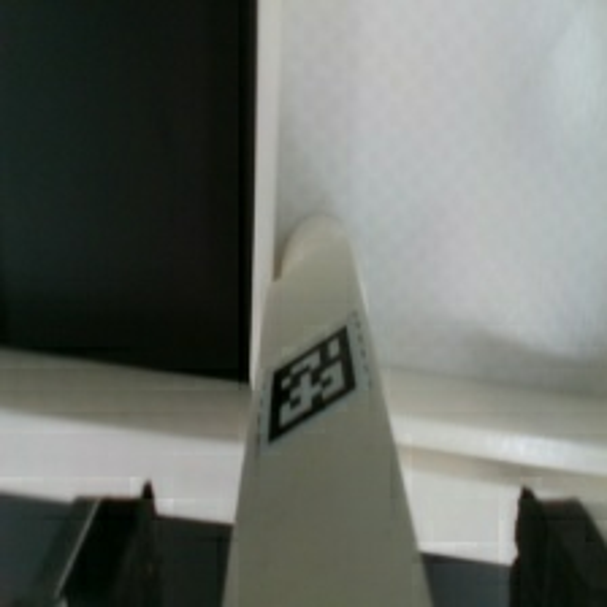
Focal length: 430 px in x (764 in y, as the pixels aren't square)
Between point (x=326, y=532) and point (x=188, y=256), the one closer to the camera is point (x=326, y=532).
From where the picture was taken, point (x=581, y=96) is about 167 mm away.
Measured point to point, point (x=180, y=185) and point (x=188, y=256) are 17 mm apart.
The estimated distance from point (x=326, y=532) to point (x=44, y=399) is 146 mm.
